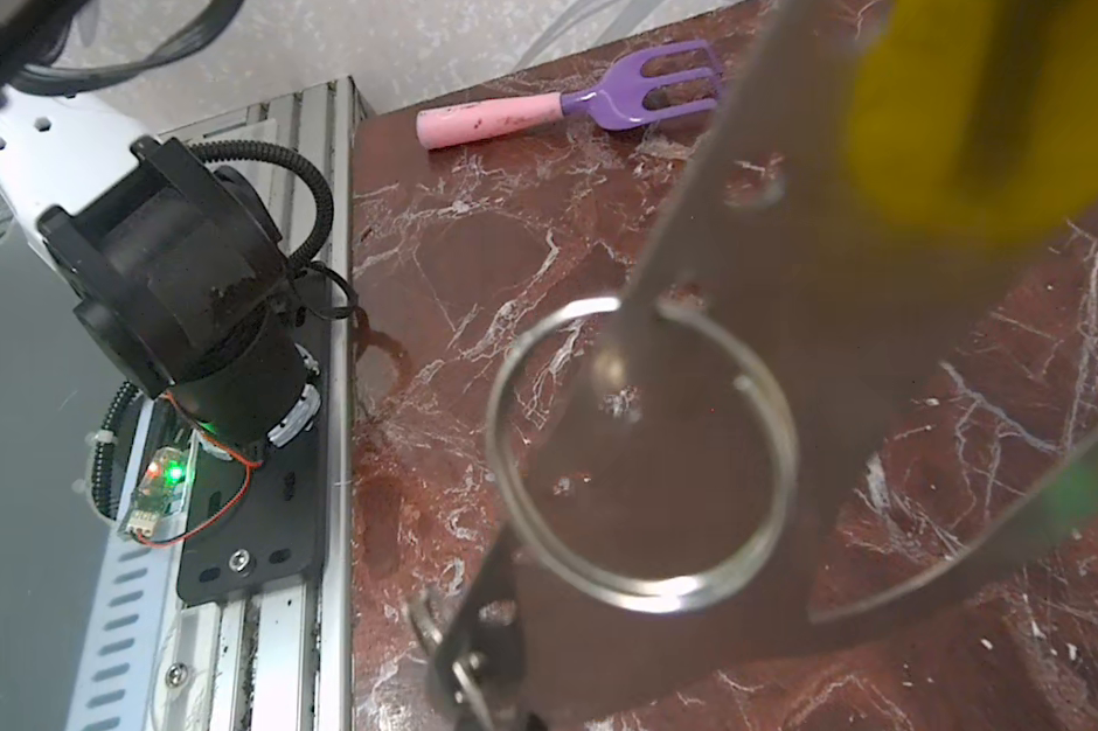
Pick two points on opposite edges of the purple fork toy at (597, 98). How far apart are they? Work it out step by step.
Physical size ≈ 20.6 cm
Edge pixels: (420, 142), (720, 69)
Size in pixels = √((720 - 420)² + (142 - 69)²) = 309 px
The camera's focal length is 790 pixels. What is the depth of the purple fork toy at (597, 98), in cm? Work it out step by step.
Distance = focal length × physical size / size in pixels = 790 × 20.6 / 309 = 52.7 cm
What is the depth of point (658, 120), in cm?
50.1
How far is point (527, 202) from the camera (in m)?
0.501
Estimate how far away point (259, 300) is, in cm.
34.5
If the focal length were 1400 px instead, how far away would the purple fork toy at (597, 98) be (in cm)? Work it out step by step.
Distance = focal length × physical size / size in pixels = 1400 × 20.6 / 309 = 93.3 cm
